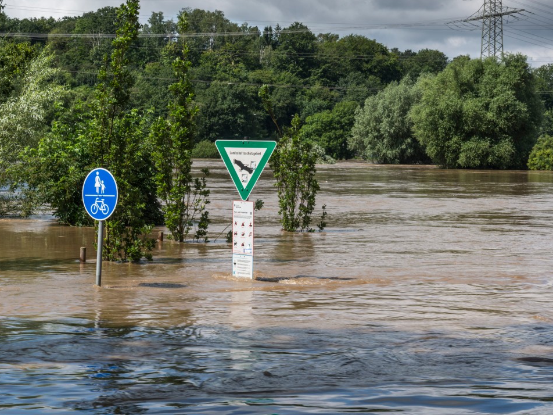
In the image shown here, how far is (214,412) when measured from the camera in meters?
6.49

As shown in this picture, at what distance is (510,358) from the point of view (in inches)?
342

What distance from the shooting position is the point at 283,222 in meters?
23.6

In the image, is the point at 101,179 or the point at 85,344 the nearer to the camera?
the point at 85,344

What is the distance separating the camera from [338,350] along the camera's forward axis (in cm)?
891

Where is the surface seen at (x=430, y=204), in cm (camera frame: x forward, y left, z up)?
(3608, -654, 14)

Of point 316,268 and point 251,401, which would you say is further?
point 316,268

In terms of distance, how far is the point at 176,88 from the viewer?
19194 mm

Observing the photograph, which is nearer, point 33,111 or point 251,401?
point 251,401

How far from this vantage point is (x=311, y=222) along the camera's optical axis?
26.6m

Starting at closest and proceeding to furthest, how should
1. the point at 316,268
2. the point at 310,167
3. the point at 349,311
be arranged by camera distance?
the point at 349,311
the point at 316,268
the point at 310,167

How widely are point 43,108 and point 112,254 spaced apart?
52.3 feet

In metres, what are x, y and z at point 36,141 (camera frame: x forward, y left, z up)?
(28.02, 8.04, 2.21)

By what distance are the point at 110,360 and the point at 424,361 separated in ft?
10.2

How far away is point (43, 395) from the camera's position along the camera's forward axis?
6.88 metres

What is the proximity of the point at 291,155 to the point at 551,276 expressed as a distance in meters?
9.69

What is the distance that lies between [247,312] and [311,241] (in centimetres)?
1023

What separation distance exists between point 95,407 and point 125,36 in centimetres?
1062

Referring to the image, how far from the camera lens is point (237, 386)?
291 inches

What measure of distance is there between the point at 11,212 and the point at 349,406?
2423 centimetres

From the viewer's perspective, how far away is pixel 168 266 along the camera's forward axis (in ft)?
53.3

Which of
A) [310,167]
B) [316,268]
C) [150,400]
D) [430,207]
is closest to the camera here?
[150,400]

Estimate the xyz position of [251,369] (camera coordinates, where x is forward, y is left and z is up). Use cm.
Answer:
(798, 24, -154)
